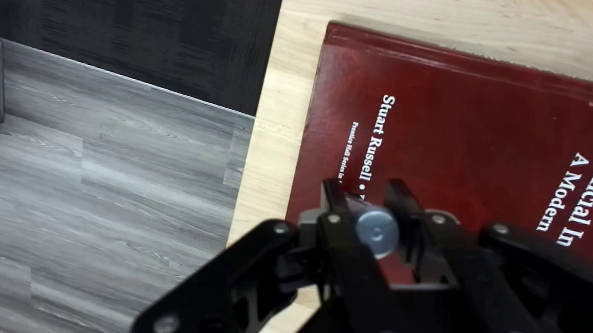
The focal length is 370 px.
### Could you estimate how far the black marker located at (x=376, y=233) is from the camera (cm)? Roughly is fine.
It's roughly 15 cm from the lens.

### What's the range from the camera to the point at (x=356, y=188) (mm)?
The point at (x=356, y=188) sits about 277 mm away.

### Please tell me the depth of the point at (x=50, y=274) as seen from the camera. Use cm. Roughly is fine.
Approximately 164 cm.

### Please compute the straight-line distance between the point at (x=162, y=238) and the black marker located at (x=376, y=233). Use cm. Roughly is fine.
They're about 146 cm apart.

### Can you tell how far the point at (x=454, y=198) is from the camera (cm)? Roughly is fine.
Maybe 27 cm.

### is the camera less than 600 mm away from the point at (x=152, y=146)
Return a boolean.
false

